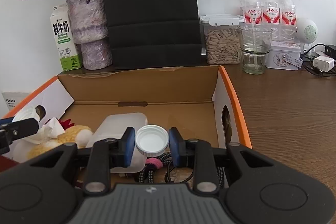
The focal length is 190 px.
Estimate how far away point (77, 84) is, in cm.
36.5
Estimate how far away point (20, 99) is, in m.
0.939
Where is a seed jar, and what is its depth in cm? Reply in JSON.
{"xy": [223, 42], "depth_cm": 45.3}
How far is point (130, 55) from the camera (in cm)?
52.5
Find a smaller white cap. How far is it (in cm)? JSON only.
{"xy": [152, 139], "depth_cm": 13.5}
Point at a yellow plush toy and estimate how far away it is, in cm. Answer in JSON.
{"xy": [70, 133], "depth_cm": 20.9}
